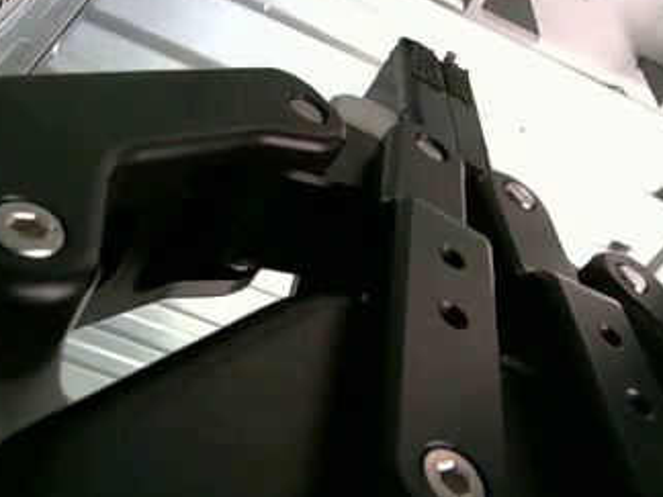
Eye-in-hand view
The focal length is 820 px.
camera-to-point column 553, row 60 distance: 373 mm
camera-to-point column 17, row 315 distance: 73 mm
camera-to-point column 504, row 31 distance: 320 mm
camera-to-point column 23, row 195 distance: 79 mm
